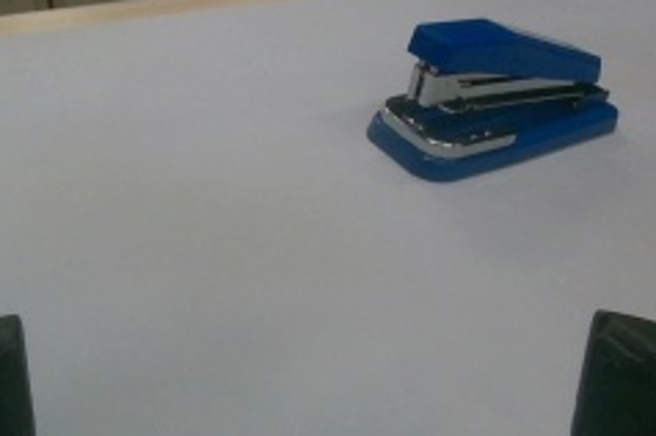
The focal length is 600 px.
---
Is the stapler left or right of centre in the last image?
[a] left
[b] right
b

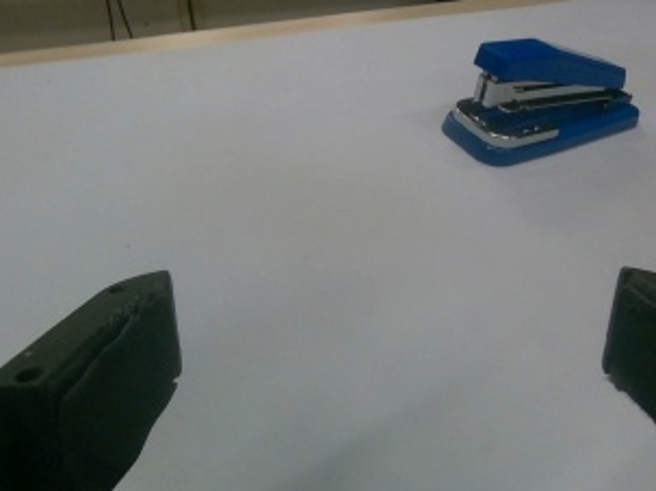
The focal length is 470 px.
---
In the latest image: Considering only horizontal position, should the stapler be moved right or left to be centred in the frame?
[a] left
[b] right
a

